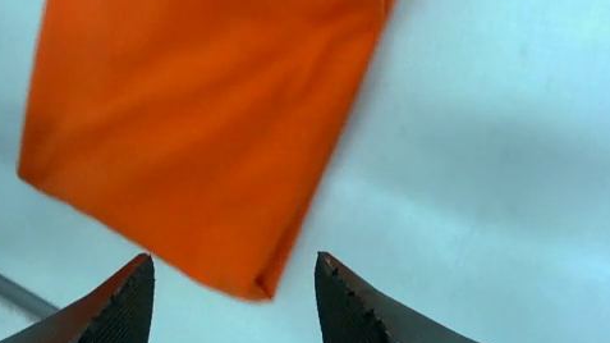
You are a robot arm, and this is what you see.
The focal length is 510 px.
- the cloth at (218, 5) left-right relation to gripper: Left.
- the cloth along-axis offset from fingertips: 0.153 meters.
